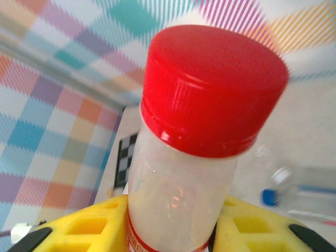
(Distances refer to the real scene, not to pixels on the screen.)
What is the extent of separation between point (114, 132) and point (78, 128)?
0.166 metres

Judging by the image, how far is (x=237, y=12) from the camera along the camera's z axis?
35.0 centimetres

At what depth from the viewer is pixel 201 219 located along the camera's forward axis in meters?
0.063

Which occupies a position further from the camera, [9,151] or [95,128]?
[95,128]

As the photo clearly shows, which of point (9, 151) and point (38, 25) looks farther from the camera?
point (9, 151)

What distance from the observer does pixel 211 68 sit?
47 millimetres

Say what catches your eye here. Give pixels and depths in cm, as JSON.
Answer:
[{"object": "red cap", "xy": [210, 89], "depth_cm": 4.3}]

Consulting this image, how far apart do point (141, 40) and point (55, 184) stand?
1.999 feet

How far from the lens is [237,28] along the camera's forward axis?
1.253ft

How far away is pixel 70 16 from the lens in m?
0.467

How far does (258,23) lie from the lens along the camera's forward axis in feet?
1.185

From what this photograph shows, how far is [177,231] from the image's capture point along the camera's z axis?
0.212 ft

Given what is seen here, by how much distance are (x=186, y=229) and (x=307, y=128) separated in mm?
436

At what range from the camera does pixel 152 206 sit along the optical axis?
0.209 ft

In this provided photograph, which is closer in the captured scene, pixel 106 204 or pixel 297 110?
pixel 106 204

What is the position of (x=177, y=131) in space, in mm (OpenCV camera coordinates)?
(3, 1, 50)

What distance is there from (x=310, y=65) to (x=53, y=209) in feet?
2.933

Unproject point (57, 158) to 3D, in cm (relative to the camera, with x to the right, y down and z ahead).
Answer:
(-40.6, 11.8, 76.6)
